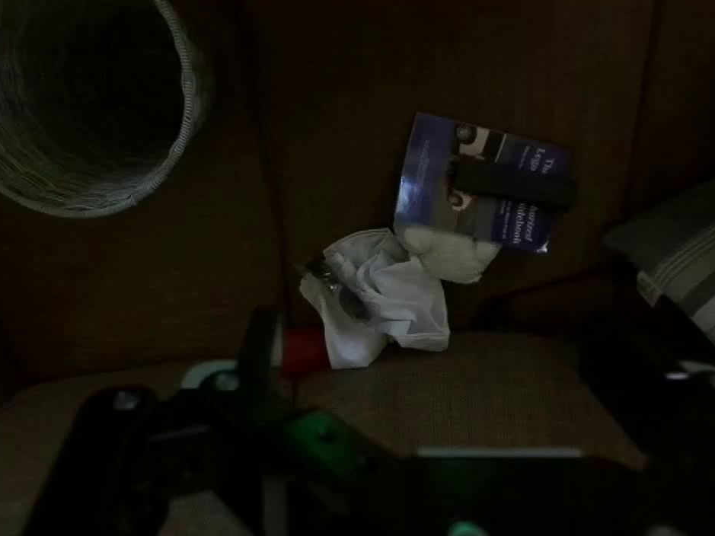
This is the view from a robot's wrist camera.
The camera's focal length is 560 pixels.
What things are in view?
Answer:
Basket, book, dark remote-like object, crumpled white cloth, white bundle, red object, striped pillow, couch, gripper
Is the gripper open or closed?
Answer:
The gripper looks open, though the picture is dark.
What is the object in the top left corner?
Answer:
It is a round, light grey woven basket.
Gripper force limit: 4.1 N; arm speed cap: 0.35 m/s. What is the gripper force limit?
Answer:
4.1 N
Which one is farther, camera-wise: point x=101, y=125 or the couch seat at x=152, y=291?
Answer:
The couch seat at x=152, y=291
